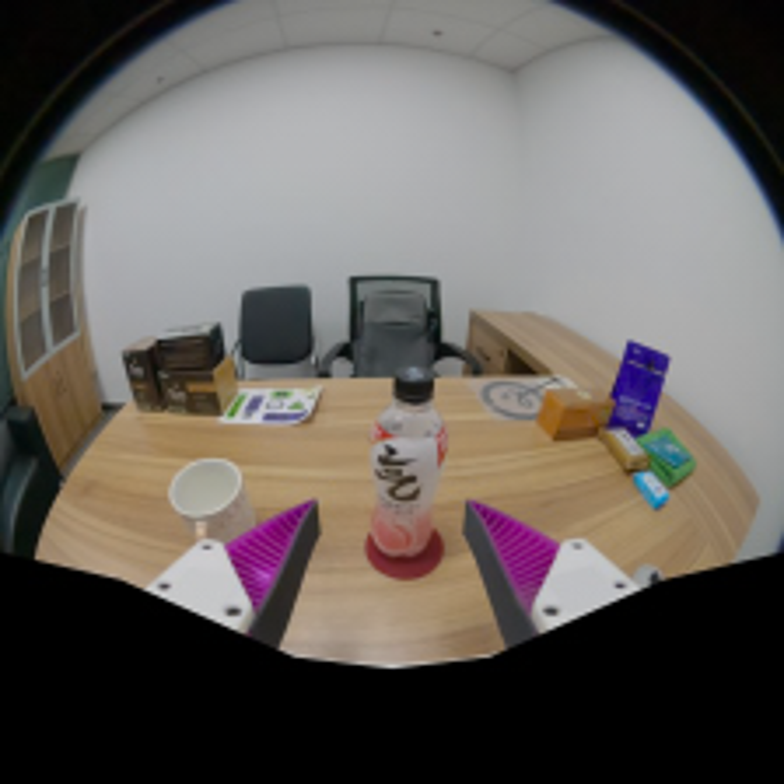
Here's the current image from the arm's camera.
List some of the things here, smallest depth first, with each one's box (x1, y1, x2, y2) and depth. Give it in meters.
- plastic drink bottle: [371, 368, 448, 556]; 0.228 m
- dark red coaster: [364, 528, 444, 581]; 0.290 m
- white mug: [168, 458, 256, 542]; 0.310 m
- black and brown box: [122, 336, 164, 410]; 0.465 m
- black and brown box: [158, 322, 224, 371]; 0.467 m
- purple snack bag: [609, 343, 668, 438]; 0.470 m
- orange cardboard box: [539, 388, 612, 441]; 0.482 m
- black and brown box: [158, 357, 238, 416]; 0.510 m
- black office chair: [318, 276, 483, 378]; 1.253 m
- wooden cabinet: [466, 312, 550, 374]; 1.304 m
- black office chair: [231, 284, 318, 378]; 1.397 m

